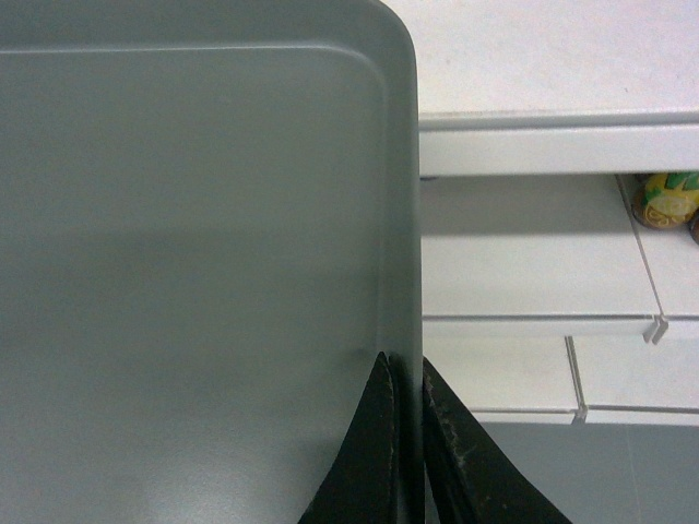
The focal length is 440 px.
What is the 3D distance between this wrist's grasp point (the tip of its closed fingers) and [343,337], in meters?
0.02

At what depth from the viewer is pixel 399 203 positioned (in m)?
0.12

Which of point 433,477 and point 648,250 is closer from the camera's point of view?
point 433,477

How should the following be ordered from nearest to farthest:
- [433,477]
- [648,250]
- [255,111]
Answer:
[433,477] → [255,111] → [648,250]

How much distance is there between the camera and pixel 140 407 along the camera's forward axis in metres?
0.10

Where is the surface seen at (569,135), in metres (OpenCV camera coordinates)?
(0.126, -0.079, 0.260)

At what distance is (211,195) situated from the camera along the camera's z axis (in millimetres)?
129

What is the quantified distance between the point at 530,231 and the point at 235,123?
507 millimetres

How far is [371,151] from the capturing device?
134 mm

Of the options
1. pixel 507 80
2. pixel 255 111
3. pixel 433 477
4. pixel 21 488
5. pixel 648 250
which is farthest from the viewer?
pixel 648 250

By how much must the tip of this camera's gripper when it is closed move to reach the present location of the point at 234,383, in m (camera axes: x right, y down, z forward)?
(-0.038, 0.005, 0.004)

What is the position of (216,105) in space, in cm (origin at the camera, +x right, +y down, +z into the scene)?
(-4.6, -5.3, 14.4)

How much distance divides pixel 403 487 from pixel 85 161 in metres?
0.13

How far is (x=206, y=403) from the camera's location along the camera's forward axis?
0.337 ft

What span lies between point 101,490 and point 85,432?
0.045 feet

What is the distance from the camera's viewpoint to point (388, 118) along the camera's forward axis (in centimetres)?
13.8

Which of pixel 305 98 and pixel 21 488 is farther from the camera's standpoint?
pixel 305 98

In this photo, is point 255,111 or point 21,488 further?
point 255,111

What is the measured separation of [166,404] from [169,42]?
0.408ft

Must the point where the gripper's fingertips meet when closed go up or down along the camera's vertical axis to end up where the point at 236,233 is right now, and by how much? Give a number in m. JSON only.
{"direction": "up", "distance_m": 0.033}

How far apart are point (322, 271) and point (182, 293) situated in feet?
0.12

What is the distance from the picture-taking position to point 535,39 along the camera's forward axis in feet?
0.97

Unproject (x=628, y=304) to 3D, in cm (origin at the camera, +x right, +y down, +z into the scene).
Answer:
(32.6, 4.4, 52.5)

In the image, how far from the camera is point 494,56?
0.957 feet

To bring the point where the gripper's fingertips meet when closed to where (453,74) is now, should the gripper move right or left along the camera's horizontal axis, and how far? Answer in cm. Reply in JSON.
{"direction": "right", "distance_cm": 5.4}

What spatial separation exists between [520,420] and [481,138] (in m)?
0.48

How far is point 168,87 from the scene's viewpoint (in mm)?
148
